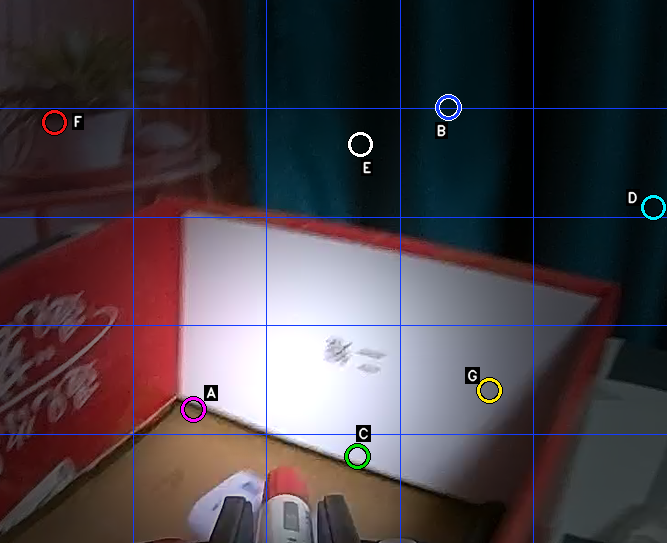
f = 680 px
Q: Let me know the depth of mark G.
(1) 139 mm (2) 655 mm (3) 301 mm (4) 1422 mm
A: (3)
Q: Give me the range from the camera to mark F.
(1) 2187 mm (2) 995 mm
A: (2)
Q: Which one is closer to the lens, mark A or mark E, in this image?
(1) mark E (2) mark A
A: (2)
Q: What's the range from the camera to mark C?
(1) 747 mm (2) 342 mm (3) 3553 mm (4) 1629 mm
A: (2)
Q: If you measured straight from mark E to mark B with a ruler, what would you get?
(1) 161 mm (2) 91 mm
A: (2)
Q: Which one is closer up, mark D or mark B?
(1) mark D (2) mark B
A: (2)
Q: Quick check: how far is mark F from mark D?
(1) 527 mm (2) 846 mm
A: (2)
